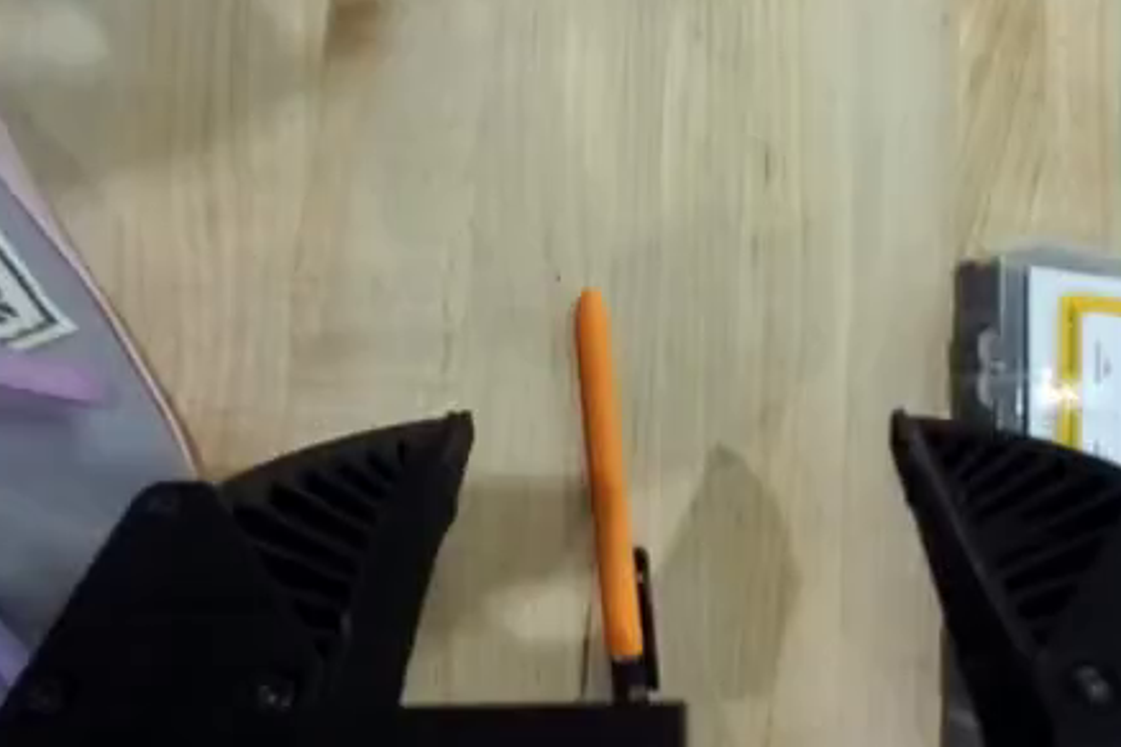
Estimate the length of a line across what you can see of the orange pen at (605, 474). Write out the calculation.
True size: about 11.6 cm
Opposite edges: (585, 293), (628, 666)
Size in pixels = sqrt((628 - 585)^2 + (666 - 293)^2) = 375 px
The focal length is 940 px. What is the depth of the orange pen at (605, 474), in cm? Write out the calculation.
Distance = focal length * true size / size in pixels = 940 * 11.6 / 375 = 29.1 cm
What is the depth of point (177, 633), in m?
0.135
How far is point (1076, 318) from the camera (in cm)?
33.1
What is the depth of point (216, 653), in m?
0.132
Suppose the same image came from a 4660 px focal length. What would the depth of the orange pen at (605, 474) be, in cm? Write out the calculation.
Distance = focal length * true size / size in pixels = 4660 * 11.6 / 375 = 144.1 cm
